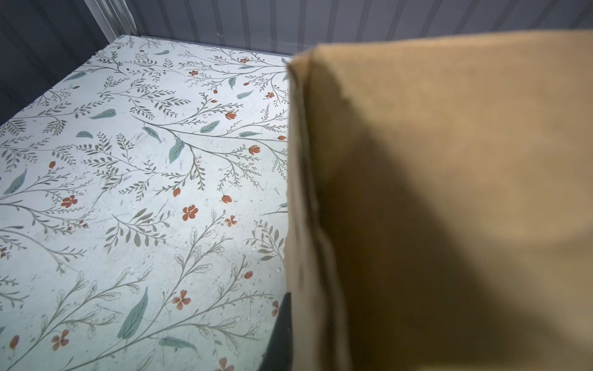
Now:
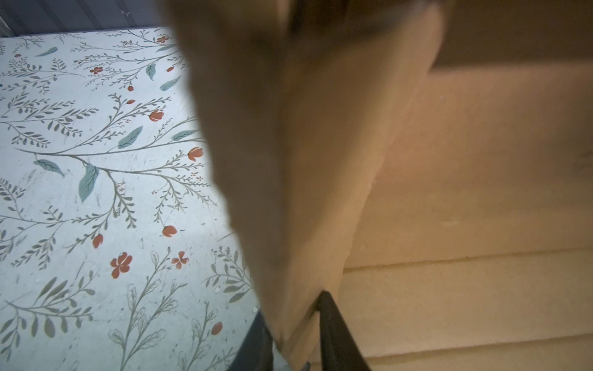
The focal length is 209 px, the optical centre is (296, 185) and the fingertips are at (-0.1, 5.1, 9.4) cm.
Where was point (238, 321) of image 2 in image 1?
[264, 275]
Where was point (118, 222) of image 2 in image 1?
[192, 183]
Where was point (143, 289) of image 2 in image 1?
[202, 233]
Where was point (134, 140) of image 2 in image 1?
[212, 129]
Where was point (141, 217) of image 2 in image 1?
[208, 184]
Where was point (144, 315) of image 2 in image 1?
[200, 251]
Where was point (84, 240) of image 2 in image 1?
[168, 189]
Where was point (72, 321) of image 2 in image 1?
[152, 240]
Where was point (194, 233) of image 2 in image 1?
[244, 206]
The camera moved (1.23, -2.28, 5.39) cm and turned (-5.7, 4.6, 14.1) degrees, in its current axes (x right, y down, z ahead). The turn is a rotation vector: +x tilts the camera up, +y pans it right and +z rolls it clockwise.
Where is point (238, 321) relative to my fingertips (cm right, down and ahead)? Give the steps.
Match in image 1: (264, 275)
Lens distortion: small
Corrected for the turn = (264, 275) rotated by (5.7, -4.6, -14.1) degrees = (268, 259)
Shift in y = 259 - 321 = -62 px
Pixels from centre = 259 - 185 = 74 px
Depth = (focal length · move down - pixels from centre · move ahead) / shift = (209 · (-2.28) - 74 · 5.39) / (-62) = (-476.52 - 398.86) / (-62) = -875.38 / (-62) = 14.1 cm
Right of the camera ≈ -4.0 cm
Down from the camera ≈ 8.6 cm
Offset = (right, down, depth) - fingertips = (-4.0, 8.6, 14.1) - (-0.1, 5.1, 9.4) = (-3.9, 3.5, 4.7) cm
If I closed now, would that point be between the fingertips? no
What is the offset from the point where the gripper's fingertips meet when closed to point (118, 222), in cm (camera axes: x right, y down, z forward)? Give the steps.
Match in image 1: (192, 183)
Lens distortion: small
Corrected for the turn = (192, 183) rotated by (5.7, -4.6, -14.1) degrees = (171, 191)
Shift in x = 171 - 118 = 53 px
Pixels from centre = 171 - 296 = -125 px
Depth = (focal length · move right - pixels from centre · move ahead) / shift = (209 · 1.23 - (-125) · 5.39) / 53 = (257.07 - (-673.75)) / 53 = 930.82 / 53 = 17.6 cm
Right of the camera ≈ -15.1 cm
Down from the camera ≈ 2.9 cm
Offset = (right, down, depth) - fingertips = (-15.1, 2.9, 17.6) - (-0.1, 5.1, 9.4) = (-15.0, -2.2, 8.2) cm
If I closed now, would that point be between the fingertips? no
